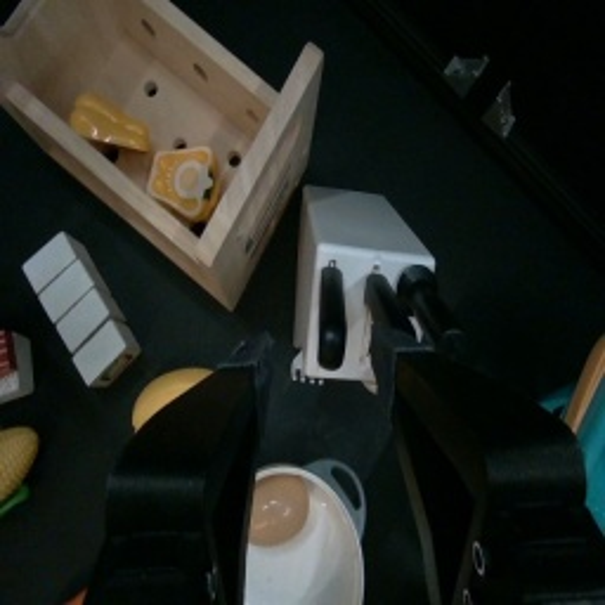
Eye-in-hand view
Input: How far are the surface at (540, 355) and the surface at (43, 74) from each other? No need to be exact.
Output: I'd say 450 mm.
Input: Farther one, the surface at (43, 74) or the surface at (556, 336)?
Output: My answer is the surface at (556, 336).
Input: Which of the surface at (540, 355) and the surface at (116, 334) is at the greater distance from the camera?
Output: The surface at (540, 355), it's more distant.
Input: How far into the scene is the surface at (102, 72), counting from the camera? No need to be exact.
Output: 322 mm.
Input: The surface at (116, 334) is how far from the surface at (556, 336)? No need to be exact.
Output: Straight line: 380 mm.
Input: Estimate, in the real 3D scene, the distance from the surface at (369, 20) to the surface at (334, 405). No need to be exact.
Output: It's about 280 mm.
